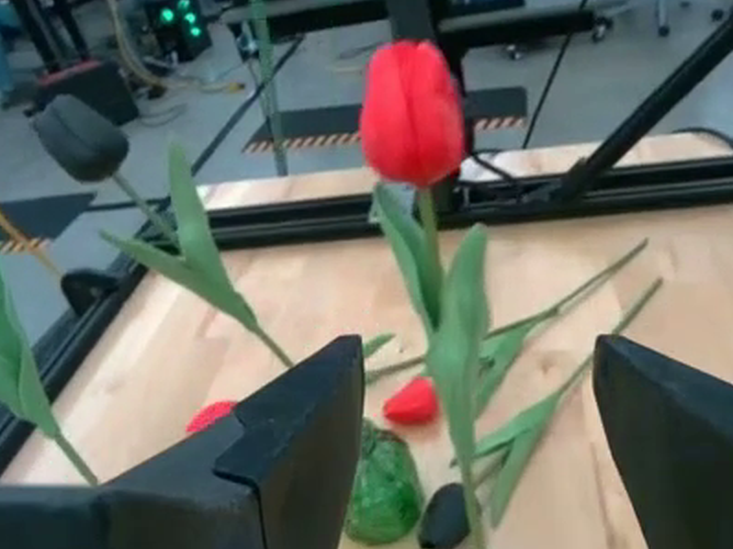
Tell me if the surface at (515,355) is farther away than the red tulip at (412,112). Yep
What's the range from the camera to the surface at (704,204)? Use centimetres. 61.1 centimetres
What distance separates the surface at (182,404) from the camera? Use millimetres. 555 millimetres
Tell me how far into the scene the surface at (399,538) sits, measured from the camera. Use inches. 15.8 inches
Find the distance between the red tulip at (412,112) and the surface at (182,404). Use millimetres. 442 millimetres
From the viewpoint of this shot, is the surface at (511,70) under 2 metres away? Nope
